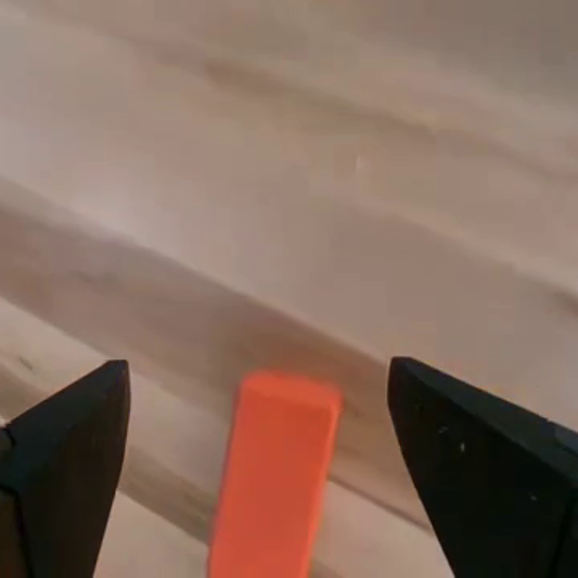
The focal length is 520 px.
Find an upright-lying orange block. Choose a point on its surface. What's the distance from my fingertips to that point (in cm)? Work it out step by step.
Where the fingertips would meet: at (266, 379), depth ≈ 10.9 cm
Upright-lying orange block: at (273, 468), depth ≈ 15.0 cm
Forward = object depth - fingertip depth = 15.0 - 10.9 = 4.1 cm
Right of the fingertips ≈ 0.6 cm
Down from the fingertips ≈ 3.3 cm
Distance = √(forward² + right² + down²) = √(4.1² + 0.6² + 3.3²) = 5.3 cm
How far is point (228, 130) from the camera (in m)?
0.182
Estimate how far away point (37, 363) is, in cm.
20.4
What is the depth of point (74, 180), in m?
0.198
